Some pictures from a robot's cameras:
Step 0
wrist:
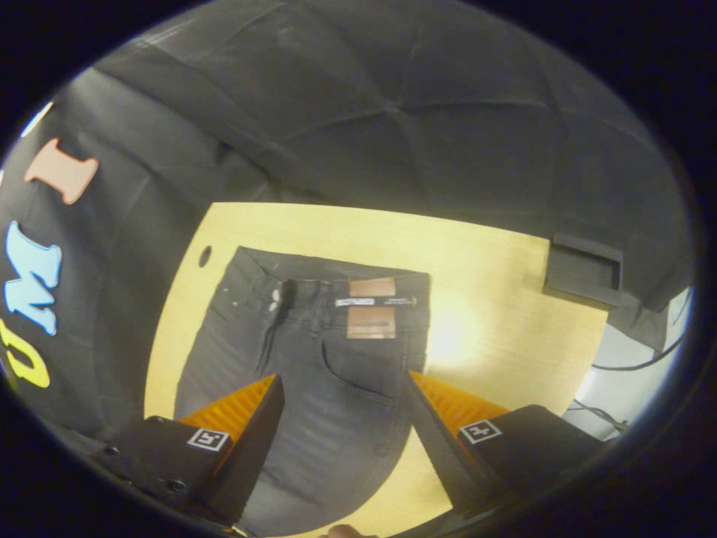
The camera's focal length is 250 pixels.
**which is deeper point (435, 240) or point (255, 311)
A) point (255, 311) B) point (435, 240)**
A

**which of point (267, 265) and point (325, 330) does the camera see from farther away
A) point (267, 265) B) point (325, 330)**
A

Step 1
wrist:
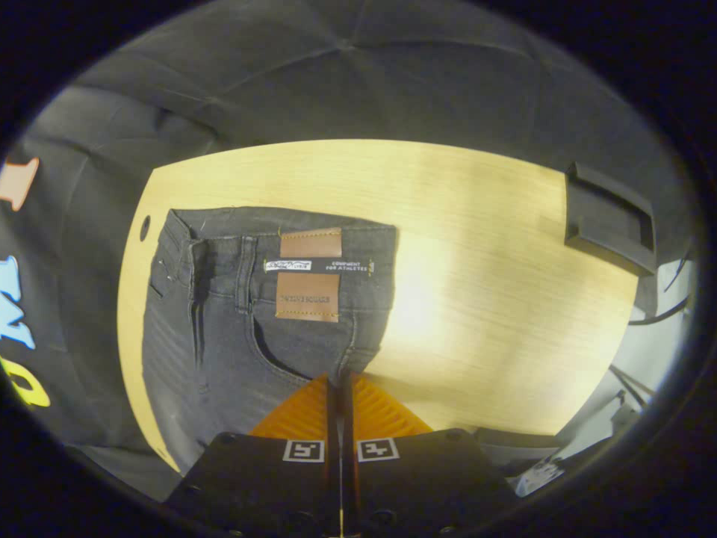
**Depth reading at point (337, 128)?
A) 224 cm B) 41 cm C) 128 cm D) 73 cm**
B

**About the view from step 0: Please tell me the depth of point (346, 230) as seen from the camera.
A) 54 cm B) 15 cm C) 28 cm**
C

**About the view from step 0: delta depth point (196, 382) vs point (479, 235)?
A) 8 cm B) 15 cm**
A

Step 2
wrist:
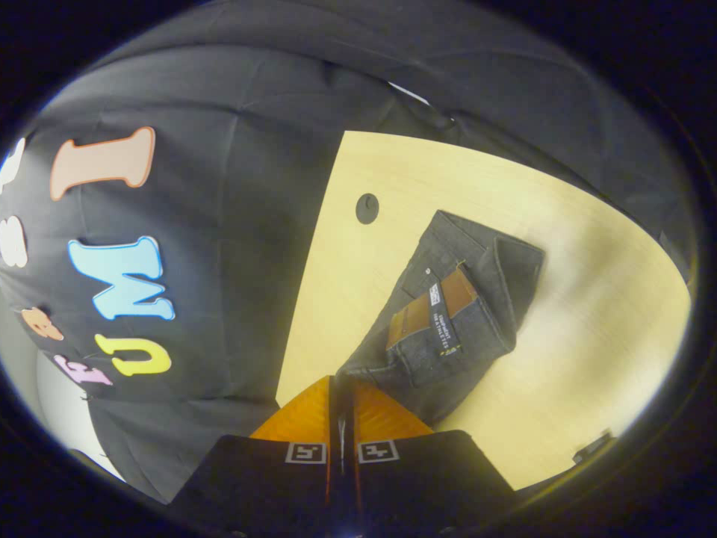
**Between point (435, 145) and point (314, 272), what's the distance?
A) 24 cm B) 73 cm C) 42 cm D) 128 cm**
C

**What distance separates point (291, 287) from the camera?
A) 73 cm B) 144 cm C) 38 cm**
A

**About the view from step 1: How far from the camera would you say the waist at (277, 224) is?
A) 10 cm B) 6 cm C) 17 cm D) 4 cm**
C

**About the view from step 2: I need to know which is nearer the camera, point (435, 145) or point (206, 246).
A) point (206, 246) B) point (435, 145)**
B

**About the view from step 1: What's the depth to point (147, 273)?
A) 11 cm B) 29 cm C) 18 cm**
B

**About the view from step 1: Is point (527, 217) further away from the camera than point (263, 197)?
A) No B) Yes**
A

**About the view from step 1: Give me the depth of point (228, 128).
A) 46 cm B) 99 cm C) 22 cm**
A

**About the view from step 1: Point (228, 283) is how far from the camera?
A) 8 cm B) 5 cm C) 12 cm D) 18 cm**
D

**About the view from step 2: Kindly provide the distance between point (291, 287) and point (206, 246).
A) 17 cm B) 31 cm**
B

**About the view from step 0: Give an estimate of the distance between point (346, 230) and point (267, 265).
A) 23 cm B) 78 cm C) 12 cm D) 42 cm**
C

